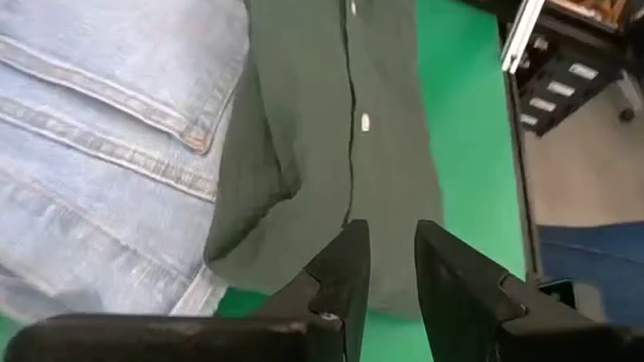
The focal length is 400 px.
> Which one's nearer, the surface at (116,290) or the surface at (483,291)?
surface at (483,291)
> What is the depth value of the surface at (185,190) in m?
0.240
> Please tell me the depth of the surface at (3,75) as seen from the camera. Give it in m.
0.234
